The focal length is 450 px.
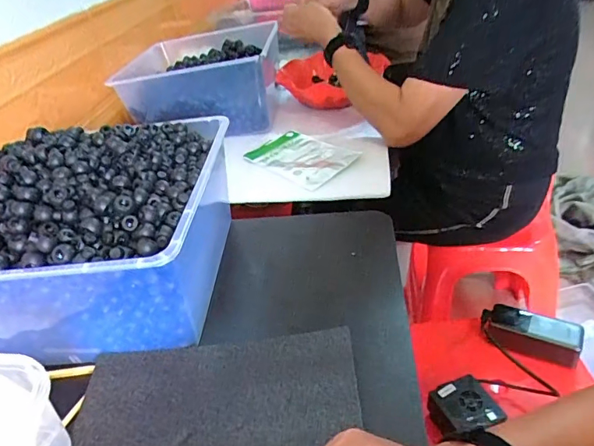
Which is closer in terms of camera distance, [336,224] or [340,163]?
[336,224]

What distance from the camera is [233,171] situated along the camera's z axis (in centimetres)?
71.2

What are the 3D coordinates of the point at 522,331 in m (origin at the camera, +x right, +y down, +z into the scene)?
(0.353, 0.170, 0.702)

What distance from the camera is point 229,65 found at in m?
0.751

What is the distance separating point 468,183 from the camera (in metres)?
0.836

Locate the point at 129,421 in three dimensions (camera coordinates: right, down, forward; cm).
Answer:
(-14.6, 17.3, 39.1)

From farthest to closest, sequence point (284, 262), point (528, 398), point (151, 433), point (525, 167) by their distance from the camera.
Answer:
point (525, 167) > point (528, 398) > point (284, 262) > point (151, 433)

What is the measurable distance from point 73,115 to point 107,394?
0.509 m

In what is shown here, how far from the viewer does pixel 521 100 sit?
2.508 feet

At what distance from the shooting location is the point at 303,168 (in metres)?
0.701

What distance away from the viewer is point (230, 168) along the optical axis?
2.343 ft

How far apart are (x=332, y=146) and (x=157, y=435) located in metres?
0.519

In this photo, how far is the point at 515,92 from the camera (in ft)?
2.469

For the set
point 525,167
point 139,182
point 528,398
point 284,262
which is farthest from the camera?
point 525,167

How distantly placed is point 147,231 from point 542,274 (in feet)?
3.016

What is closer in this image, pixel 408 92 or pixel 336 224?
pixel 336 224

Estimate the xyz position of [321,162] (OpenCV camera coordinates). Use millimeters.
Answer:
(39, -96, 714)

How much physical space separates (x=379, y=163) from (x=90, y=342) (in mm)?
478

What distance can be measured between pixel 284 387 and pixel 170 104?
58.7 centimetres

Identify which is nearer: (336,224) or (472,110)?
(336,224)

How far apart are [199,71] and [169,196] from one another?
16.04 inches

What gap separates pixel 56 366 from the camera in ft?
1.510

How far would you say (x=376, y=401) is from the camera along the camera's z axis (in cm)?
42.2
